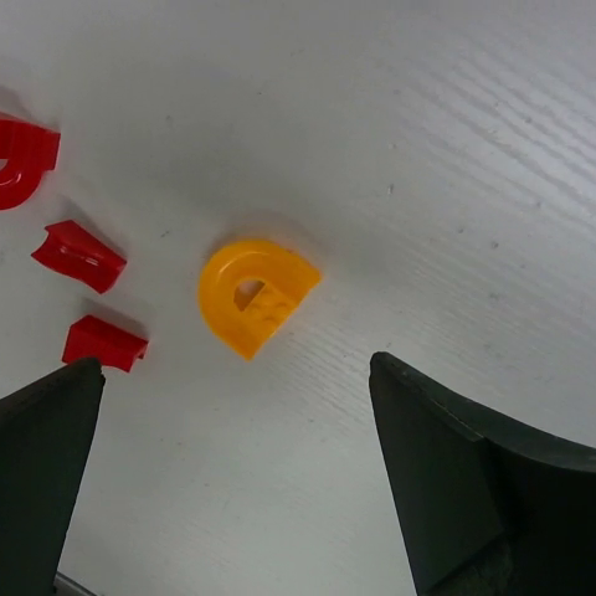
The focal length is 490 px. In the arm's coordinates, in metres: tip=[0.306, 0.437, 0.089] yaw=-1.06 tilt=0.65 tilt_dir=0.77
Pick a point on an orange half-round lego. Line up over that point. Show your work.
Orange half-round lego: at (256, 296)
Going straight down, the gripper lands at: (266, 315)
Offset right in the picture ≈ -0.005 m
Offset up in the picture ≈ 0.008 m
Picture right, in the arm's axes = (cos(yaw), sin(yaw)) = (cos(-1.06), sin(-1.06)) = (0.489, -0.872)
Picture up, in the arm's axes = (-sin(yaw), cos(yaw)) = (0.872, 0.489)
Move = offset right * picture right + offset up * picture up = -0.005 * (0.489, -0.872) + 0.008 * (0.872, 0.489) = (0.005, 0.008) m
New position = tip + move = (0.306, 0.437) + (0.005, 0.008) = (0.311, 0.445) m
Distance to move = sqrt(0.005^2 + 0.008^2) = 0.009 m
Lined up before the move (within 0.02 m)? 0.009 < 0.02, so yes
